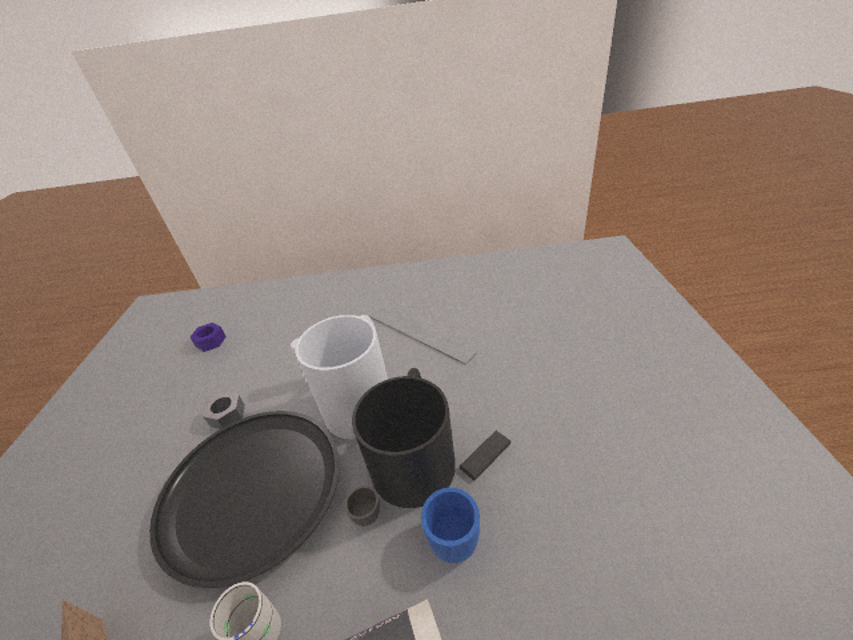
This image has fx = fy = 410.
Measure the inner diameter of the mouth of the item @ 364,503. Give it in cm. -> 2.7 cm
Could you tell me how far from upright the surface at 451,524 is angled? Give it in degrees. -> 89°
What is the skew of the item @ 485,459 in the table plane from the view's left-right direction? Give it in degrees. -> 43°
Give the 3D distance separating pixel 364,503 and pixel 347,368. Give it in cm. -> 13.0 cm
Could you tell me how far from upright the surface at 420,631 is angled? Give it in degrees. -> 72°
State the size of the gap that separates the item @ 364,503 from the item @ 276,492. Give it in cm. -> 1.5 cm
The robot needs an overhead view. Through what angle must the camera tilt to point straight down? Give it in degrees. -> 51°
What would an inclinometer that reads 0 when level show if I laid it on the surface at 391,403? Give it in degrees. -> 90°
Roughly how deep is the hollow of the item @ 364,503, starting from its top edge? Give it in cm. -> 1.7 cm
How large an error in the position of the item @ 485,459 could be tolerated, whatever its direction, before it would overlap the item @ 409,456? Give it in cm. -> 0.4 cm
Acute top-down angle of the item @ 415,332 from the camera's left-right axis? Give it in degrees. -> 40°
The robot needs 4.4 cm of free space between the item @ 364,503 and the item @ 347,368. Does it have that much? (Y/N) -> Y
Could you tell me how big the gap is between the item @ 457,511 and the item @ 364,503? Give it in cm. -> 4.7 cm
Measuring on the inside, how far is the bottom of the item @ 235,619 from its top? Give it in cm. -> 4.5 cm
